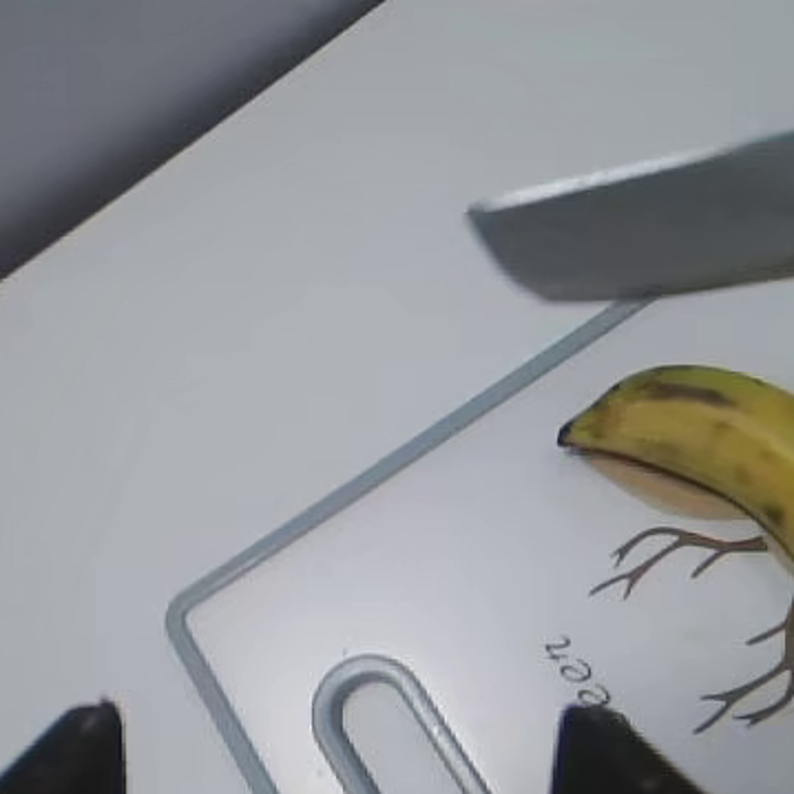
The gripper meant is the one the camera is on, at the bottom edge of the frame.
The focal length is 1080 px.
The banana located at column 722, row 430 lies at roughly 13.0in from the camera.
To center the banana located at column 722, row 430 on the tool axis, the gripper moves 4.7in right and 0.9in down.
